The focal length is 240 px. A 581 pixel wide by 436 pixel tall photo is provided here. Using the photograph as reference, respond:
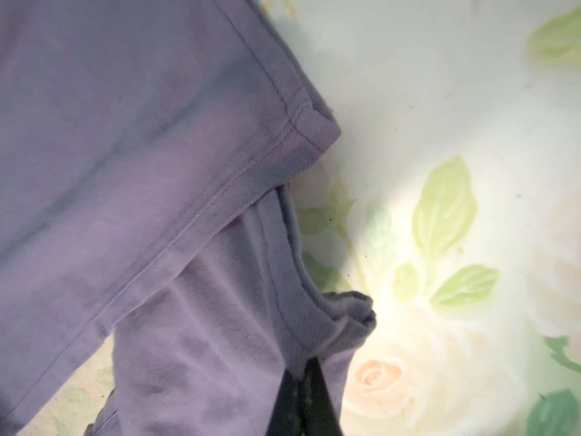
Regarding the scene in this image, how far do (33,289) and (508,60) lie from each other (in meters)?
0.364

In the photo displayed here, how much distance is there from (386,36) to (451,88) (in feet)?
0.140

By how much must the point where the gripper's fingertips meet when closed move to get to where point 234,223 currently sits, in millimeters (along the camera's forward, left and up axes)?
(62, 38, 49)

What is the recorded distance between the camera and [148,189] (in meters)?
0.166

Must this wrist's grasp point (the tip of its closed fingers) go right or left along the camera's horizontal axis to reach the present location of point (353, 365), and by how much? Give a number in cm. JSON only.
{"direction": "right", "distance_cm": 4.2}

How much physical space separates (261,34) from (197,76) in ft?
0.144

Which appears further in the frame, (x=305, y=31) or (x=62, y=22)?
(x=62, y=22)

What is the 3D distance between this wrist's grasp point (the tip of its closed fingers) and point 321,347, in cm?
1.1

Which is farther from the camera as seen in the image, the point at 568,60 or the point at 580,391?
the point at 580,391

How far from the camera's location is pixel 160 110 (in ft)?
0.510

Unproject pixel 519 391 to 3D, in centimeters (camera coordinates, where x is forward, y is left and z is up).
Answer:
(14.8, -14.4, -10.2)

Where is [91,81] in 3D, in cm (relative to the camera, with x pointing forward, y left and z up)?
(16.5, 13.0, 8.3)

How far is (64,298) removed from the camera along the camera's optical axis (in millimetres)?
208

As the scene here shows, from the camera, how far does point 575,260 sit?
128 mm

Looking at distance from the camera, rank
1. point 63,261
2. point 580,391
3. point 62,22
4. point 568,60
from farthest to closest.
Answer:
1. point 63,261
2. point 62,22
3. point 580,391
4. point 568,60

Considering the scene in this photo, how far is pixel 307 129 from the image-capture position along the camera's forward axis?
138mm

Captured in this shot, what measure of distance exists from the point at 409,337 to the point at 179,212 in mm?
169

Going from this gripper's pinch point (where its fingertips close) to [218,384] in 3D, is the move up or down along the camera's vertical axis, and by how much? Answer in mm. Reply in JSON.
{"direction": "down", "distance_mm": 58}

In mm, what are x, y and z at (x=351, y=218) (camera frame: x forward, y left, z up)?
(151, -38, -1)

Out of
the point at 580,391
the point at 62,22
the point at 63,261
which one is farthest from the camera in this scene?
the point at 63,261

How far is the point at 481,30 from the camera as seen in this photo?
119 mm

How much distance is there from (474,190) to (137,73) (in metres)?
0.210

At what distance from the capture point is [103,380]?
225 millimetres

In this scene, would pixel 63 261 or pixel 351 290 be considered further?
pixel 63 261

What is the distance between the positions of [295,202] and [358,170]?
0.042 m

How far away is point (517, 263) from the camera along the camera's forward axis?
0.135m

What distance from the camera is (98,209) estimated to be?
178 millimetres
